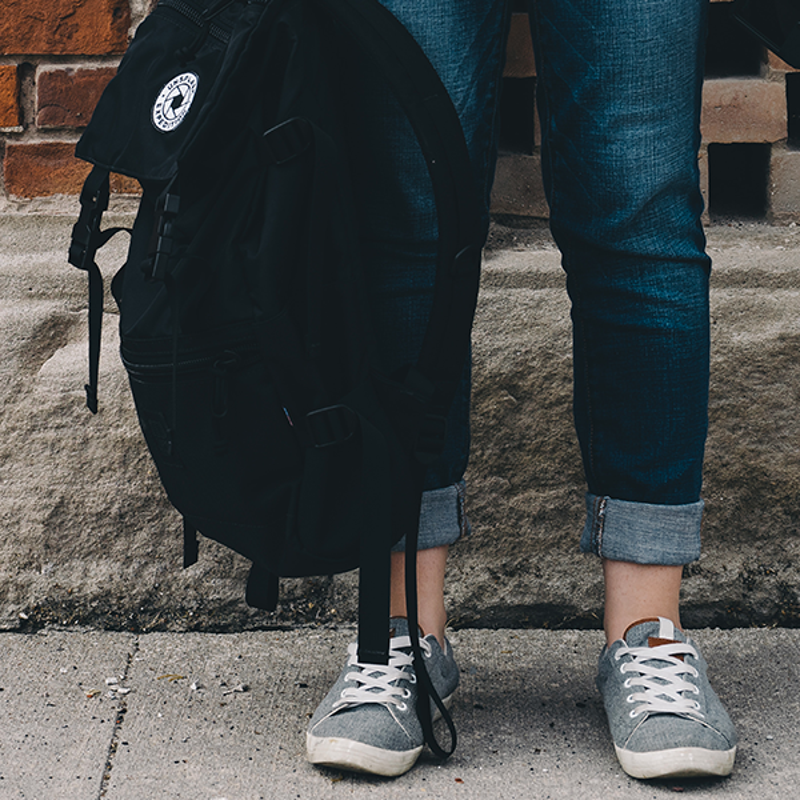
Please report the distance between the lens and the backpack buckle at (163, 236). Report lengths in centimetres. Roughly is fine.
142 cm
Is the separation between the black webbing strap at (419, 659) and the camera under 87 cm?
no
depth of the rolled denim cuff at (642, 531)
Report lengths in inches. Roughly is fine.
62 in
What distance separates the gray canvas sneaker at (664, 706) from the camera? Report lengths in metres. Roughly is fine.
1.52 m
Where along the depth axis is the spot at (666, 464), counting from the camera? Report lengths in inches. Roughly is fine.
62 in
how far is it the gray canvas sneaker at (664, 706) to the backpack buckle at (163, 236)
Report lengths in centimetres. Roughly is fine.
70 cm
